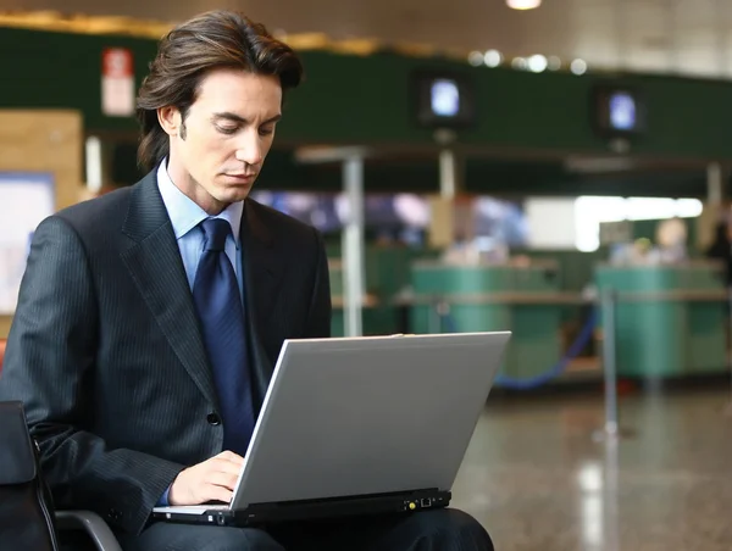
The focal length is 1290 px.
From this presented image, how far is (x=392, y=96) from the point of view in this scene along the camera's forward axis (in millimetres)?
11359

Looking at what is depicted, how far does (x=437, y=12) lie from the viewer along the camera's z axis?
9758mm

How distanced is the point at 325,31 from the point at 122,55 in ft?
5.58

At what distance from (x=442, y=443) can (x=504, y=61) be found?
1283 centimetres

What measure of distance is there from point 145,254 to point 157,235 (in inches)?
1.7

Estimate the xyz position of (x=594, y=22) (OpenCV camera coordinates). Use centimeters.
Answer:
(181, -200, 1018)

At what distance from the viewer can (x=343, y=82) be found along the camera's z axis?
11062 mm

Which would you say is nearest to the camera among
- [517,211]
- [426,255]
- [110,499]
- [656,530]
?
[110,499]

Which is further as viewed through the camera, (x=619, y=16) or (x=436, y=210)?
(x=436, y=210)

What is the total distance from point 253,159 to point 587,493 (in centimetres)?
402

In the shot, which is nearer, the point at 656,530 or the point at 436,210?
the point at 656,530

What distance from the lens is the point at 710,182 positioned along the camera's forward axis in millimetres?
14703

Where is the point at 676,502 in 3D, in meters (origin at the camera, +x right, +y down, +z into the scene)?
(1.31, 0.96, 5.43)

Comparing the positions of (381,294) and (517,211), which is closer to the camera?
(381,294)

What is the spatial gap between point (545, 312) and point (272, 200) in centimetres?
549

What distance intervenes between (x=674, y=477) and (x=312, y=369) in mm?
4703

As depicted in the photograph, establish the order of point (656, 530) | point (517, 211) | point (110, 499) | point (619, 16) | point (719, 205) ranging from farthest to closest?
point (517, 211)
point (719, 205)
point (619, 16)
point (656, 530)
point (110, 499)

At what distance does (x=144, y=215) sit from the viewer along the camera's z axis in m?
2.17

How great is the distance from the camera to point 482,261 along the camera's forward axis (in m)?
10.9

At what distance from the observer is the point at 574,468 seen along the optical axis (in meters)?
6.52

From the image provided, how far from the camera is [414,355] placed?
6.11ft

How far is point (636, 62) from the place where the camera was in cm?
1248

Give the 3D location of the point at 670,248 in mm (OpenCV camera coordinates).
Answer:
(2871, -259, 12156)
